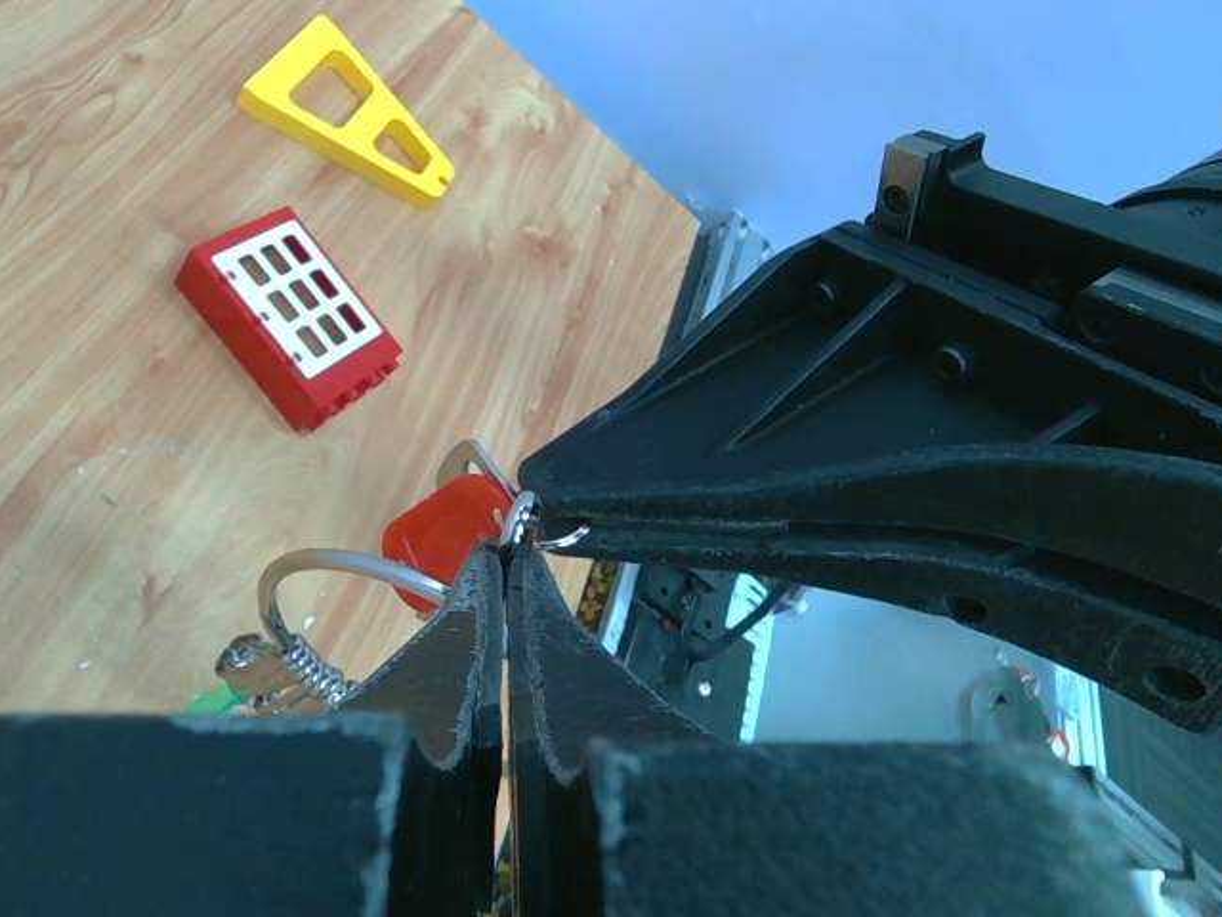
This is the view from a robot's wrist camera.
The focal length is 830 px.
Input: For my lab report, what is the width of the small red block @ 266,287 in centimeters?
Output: 6.8 cm
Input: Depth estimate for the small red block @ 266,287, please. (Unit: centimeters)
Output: 40.0 cm
